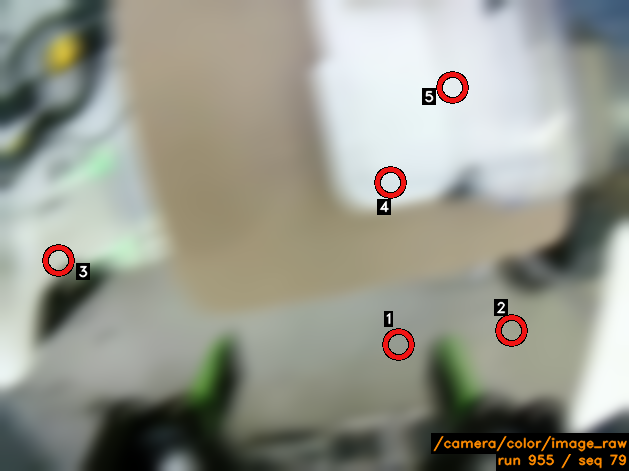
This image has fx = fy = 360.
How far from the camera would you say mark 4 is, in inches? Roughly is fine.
About 17 inches
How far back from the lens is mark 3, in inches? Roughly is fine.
About 16 inches
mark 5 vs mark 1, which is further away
Mark 1
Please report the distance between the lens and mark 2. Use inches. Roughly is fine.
About 65 inches
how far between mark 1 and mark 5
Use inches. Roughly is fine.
About 56 inches
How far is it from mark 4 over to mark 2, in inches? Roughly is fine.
About 63 inches
